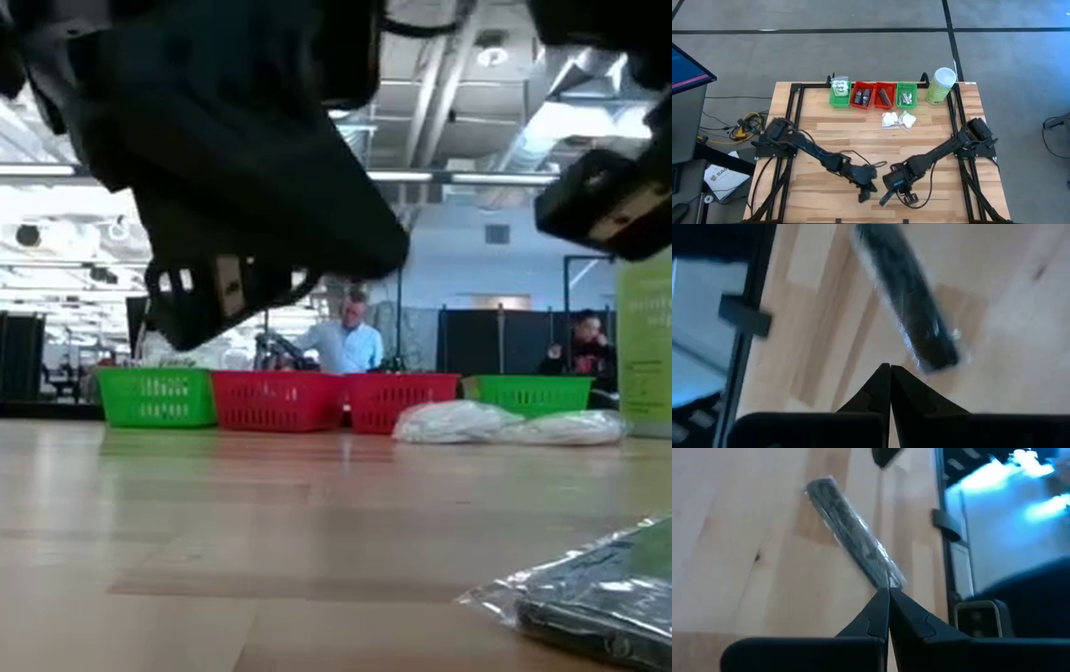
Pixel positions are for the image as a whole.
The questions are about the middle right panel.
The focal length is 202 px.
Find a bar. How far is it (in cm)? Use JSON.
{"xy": [911, 311], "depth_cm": 14.6}
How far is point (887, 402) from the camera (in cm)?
6.4
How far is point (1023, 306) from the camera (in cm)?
12.7
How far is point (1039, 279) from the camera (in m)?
0.12
